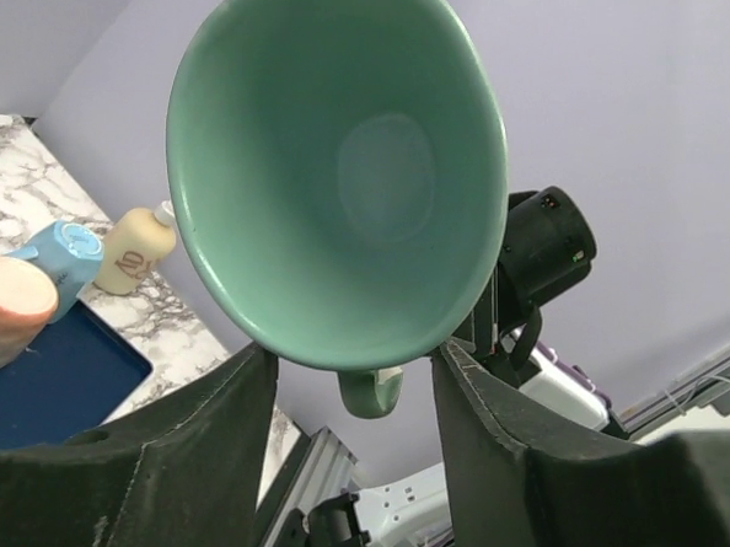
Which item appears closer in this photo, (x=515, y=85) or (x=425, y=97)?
(x=425, y=97)

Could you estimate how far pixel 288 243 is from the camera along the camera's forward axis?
14.6 cm

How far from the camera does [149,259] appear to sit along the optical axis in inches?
26.62

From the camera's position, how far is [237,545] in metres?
0.103

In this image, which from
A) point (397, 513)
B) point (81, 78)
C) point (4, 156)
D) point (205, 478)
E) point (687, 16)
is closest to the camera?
point (205, 478)

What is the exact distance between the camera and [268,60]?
128 millimetres

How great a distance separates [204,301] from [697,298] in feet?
2.638

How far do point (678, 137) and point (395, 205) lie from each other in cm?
69.6

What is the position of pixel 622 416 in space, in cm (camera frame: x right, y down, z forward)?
(42.3, 23.4, 76.9)

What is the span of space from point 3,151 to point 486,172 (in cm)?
84.2

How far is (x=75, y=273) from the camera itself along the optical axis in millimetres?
545

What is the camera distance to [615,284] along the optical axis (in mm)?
731

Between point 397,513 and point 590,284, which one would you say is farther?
point 590,284

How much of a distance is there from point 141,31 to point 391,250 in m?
0.832

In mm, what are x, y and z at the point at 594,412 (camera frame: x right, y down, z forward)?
(223, 135, 457)

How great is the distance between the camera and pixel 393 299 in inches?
5.28

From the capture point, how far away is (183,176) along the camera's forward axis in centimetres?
12.8

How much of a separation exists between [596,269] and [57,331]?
748mm

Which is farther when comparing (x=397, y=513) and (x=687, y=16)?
(x=687, y=16)

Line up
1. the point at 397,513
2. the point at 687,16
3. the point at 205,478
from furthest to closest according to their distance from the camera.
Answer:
the point at 687,16 → the point at 397,513 → the point at 205,478

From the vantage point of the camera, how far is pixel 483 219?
0.109m

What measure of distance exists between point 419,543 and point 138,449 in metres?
0.930

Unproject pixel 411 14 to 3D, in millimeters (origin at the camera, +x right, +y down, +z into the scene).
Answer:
(10, -58, 108)
